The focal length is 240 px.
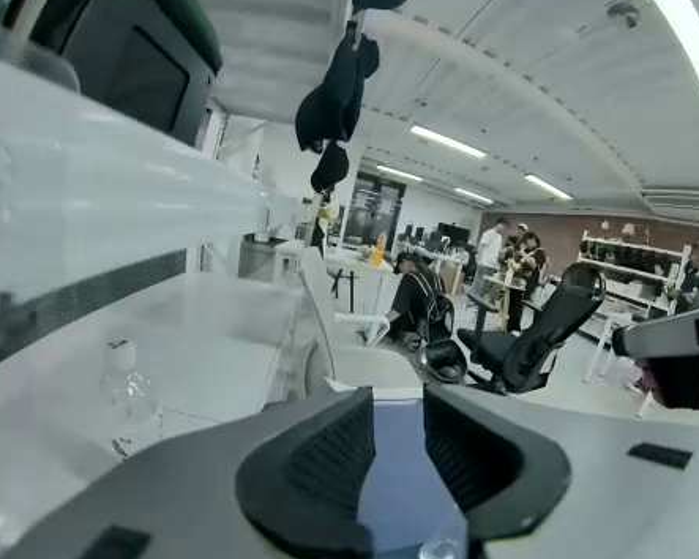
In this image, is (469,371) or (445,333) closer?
(469,371)

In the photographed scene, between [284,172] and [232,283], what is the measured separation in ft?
12.844

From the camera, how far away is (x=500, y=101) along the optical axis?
199.4 cm

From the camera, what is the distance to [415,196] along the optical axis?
4.647 m

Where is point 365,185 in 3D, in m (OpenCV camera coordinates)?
(0.297, -2.000, 4.821)

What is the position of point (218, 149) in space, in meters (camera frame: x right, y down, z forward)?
(-0.709, -0.663, 1.101)

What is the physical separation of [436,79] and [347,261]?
243.1 centimetres

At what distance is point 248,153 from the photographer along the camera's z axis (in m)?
1.190

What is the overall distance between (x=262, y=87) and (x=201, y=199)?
92.2cm

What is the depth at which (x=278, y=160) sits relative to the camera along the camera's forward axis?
168.90 inches

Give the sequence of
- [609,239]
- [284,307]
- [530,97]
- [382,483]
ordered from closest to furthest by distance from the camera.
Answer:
[382,483], [284,307], [530,97], [609,239]

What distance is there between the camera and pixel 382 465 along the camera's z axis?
0.336m

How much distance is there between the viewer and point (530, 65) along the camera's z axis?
1.289 metres

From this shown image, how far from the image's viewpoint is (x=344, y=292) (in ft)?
10.842

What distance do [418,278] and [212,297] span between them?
1.421 meters

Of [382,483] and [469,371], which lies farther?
[469,371]

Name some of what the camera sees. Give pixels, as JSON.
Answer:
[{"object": "glass", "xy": [437, 551]}]

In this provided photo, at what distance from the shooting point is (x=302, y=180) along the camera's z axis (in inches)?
176.95
